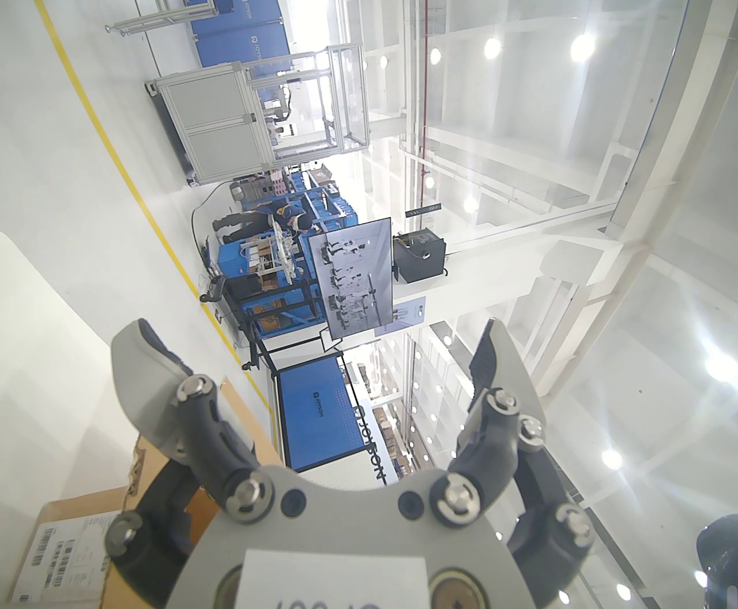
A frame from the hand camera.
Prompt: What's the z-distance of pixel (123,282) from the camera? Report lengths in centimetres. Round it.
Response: 139 cm.

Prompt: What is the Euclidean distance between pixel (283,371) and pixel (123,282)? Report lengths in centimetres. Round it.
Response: 284 cm.

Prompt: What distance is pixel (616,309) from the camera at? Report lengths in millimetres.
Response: 4922 mm.

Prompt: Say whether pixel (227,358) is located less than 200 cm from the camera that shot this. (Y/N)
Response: N.

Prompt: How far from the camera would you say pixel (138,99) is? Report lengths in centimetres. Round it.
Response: 203 cm.

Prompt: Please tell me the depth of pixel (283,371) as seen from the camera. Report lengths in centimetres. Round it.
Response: 403 cm.

